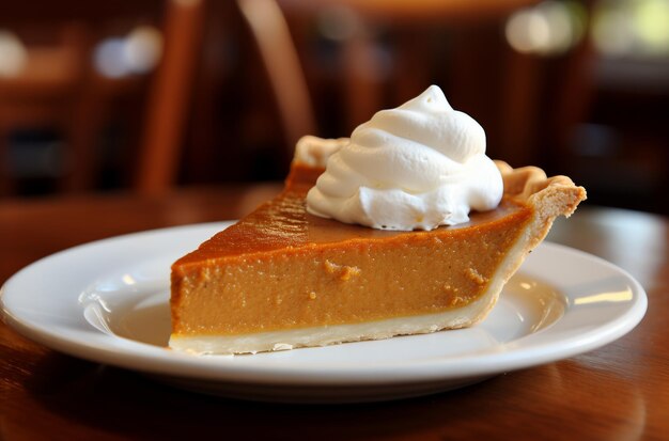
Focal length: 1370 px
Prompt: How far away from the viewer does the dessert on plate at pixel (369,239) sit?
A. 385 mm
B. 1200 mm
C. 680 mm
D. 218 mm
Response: A. 385 mm

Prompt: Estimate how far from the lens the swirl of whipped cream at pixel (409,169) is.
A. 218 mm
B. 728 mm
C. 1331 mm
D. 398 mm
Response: D. 398 mm

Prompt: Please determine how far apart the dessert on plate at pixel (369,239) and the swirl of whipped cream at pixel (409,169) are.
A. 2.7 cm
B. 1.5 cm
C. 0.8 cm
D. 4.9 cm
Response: A. 2.7 cm

